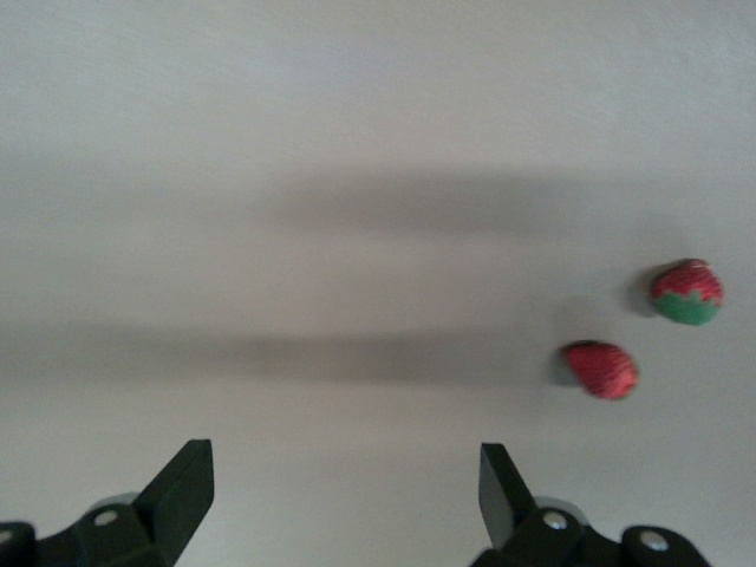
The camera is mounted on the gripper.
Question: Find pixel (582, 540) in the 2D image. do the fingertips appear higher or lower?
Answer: Higher

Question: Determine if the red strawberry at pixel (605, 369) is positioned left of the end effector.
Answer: Nope

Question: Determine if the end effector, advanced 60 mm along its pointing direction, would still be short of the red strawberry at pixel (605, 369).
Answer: Yep

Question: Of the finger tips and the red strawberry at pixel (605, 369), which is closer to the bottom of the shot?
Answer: The finger tips

